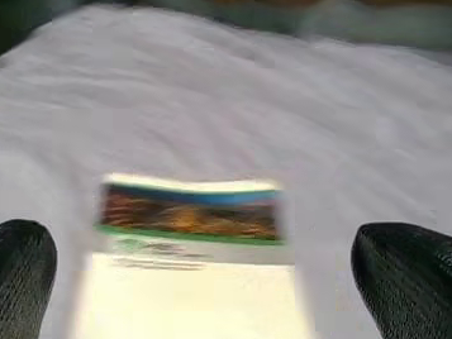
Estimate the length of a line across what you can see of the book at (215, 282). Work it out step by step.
True size: about 19.3 cm
Edges: (82, 277), (297, 286)
Apparent size = sqrt((297 - 82)^2 + (286 - 277)^2) = 215 px
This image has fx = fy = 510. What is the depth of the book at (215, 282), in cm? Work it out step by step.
Depth = focal length * true size / apparent size = 510 * 19.3 / 215 = 45.8 cm
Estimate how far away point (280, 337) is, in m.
0.414
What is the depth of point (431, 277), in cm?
7.5
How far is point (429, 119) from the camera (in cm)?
79.1
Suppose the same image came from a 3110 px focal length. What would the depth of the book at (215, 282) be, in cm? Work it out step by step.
Depth = focal length * true size / apparent size = 3110 * 19.3 / 215 = 279.2 cm
